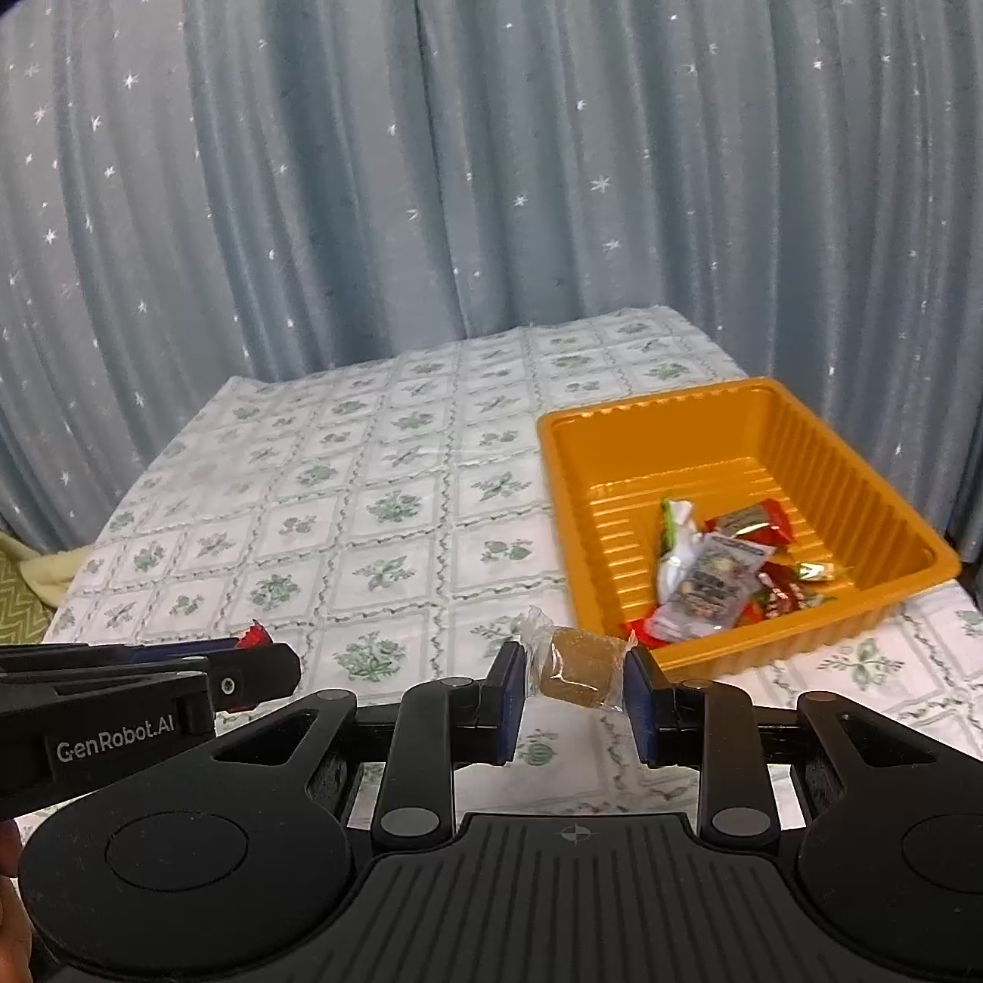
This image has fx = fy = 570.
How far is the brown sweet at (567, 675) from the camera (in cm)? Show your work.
Physical size ~ 1.9 cm
Endpoints: (561, 701), (579, 630)
Size in the image = sqrt((579 - 561)**2 + (701 - 630)**2) = 73 px
Distance = focal length * physical size / size in the image = 570 * 1.9 / 73 = 14.8 cm
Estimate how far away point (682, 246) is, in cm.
87.6
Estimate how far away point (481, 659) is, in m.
0.350
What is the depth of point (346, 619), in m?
0.393
